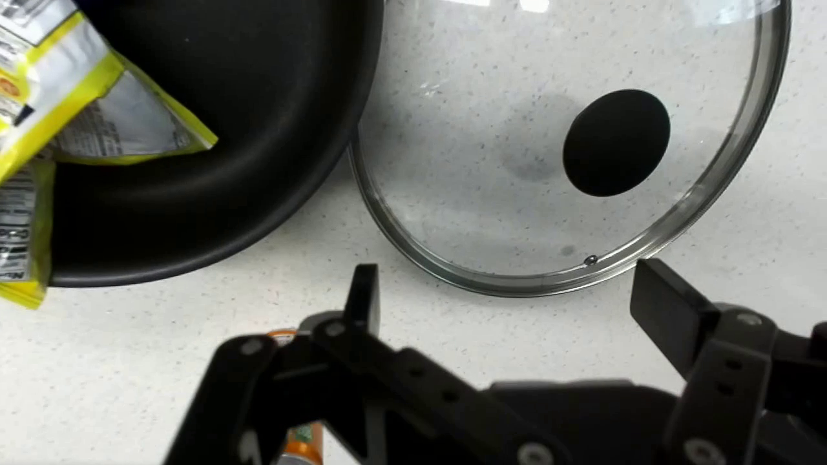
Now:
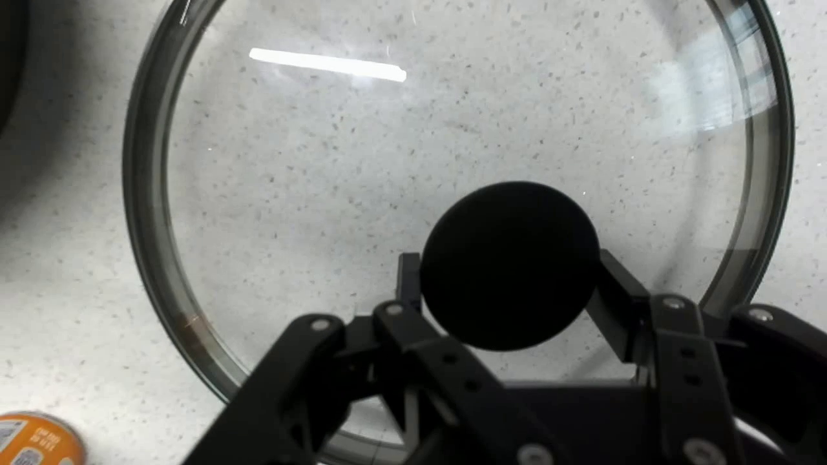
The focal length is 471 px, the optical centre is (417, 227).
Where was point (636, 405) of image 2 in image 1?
on the gripper
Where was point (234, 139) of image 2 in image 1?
[461, 118]
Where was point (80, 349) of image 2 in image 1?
[329, 280]
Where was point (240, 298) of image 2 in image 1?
[446, 235]
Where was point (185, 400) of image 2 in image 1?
[397, 312]
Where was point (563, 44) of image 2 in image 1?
[704, 32]
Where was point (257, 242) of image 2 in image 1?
[465, 193]
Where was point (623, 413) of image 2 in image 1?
on the gripper
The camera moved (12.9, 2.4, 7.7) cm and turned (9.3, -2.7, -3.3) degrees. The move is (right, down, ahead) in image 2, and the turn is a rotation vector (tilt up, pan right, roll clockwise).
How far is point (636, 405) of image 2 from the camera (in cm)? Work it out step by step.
Same point in image 1: it moves with the camera, so can't triangulate
Depth ≈ 8.8 cm
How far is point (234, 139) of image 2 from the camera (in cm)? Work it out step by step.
Same point in image 1: (461, 118)
Lens distortion: small
Without the rotation = (461, 118) rotated by (-9.3, 2.7, 3.3) degrees = (486, 199)
Shift in x = 486 - 234 = 252 px
Pixels from centre = 486 - 417 = 69 px
Depth = (focal length · move right - pixels from centre · move ahead) / shift = (471 · 12.9 - 69 · 7.7) / 252 = (6075.9 - 531.3) / 252 = 5544.6 / 252 = 22.0 cm
